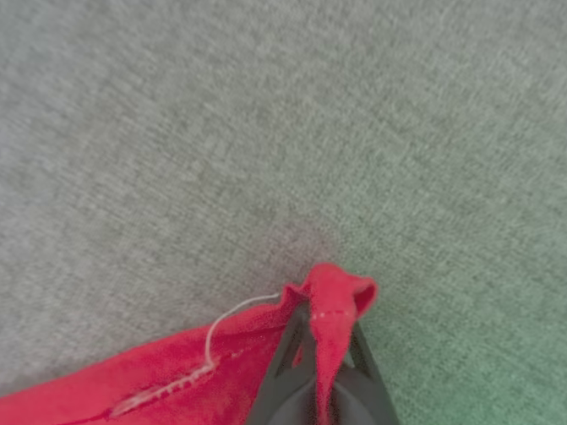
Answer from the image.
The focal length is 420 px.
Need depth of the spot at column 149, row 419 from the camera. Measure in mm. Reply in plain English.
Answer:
The depth of the spot at column 149, row 419 is 102 millimetres.
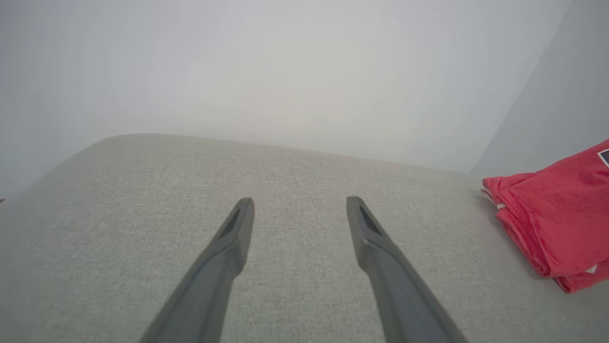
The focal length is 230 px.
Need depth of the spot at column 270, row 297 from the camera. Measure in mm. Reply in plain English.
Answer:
The depth of the spot at column 270, row 297 is 192 millimetres.
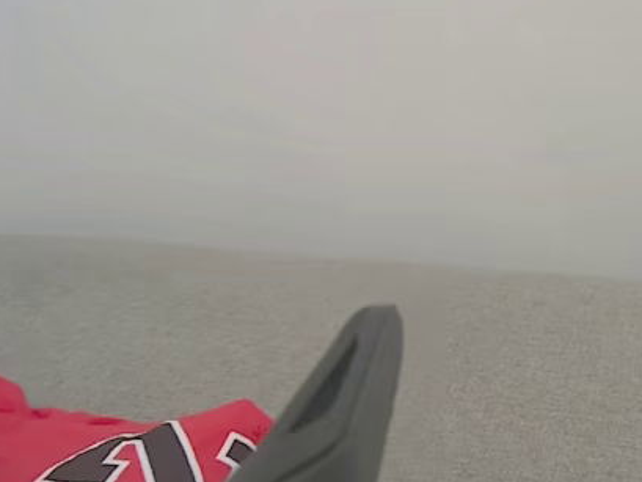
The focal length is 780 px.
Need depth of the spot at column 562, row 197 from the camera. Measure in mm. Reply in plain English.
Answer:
The depth of the spot at column 562, row 197 is 681 millimetres.
